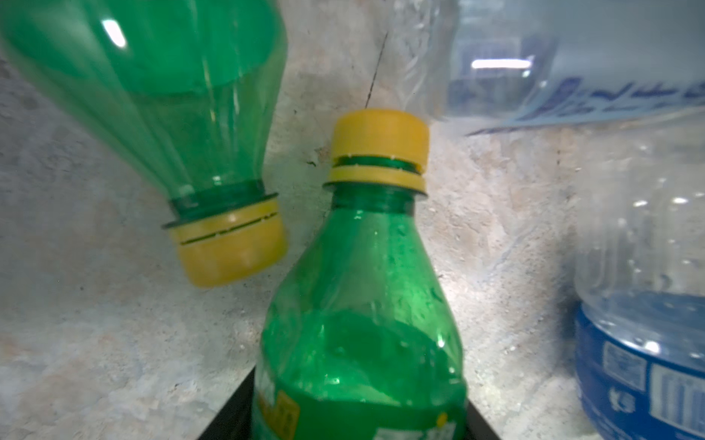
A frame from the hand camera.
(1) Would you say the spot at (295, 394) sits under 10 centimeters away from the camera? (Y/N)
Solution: Y
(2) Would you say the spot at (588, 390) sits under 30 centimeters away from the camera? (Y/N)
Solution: Y
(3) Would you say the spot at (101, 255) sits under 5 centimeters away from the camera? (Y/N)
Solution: N
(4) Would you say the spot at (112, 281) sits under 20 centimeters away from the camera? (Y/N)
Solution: Y
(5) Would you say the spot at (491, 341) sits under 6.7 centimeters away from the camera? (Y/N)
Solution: N
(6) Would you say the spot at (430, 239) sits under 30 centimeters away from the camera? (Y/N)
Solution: Y
